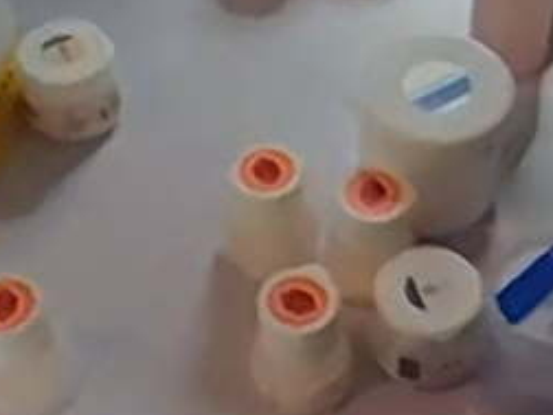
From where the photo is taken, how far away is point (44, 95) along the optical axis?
73.9 cm

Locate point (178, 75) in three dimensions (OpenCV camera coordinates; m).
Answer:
(-0.060, -0.081, 0.827)

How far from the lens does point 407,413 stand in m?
0.645

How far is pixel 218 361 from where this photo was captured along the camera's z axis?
2.207 ft

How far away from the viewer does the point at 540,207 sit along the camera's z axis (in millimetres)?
744

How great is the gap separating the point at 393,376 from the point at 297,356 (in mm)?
50

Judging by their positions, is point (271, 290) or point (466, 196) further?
point (466, 196)

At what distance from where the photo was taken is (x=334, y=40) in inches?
33.29

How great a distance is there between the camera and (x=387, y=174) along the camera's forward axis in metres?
0.653

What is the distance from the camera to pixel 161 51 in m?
0.830

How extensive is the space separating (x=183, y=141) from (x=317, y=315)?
0.775 ft

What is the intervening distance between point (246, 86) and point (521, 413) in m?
0.295

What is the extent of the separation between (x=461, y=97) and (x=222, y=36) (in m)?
0.223

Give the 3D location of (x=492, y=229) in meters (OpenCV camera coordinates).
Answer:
(0.119, 0.012, 0.730)

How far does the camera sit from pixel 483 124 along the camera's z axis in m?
0.648

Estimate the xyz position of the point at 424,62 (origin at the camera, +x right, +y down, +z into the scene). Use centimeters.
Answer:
(7.4, -7.3, 66.7)

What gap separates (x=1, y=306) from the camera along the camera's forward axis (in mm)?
618

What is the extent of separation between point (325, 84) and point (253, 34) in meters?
0.055

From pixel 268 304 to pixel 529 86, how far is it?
255 millimetres
